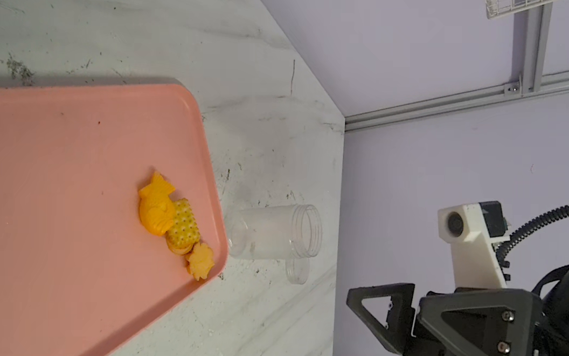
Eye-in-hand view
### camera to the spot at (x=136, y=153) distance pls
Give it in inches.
14.7

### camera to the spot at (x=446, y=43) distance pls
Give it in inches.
29.2

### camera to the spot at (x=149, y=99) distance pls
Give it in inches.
15.6

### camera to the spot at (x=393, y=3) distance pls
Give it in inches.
26.2

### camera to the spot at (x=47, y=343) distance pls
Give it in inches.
10.7

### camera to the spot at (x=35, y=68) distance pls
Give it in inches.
11.8

